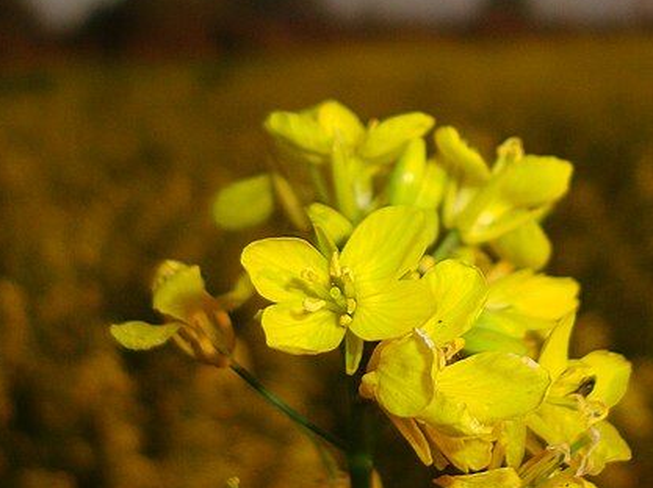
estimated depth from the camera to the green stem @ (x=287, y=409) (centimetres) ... 11
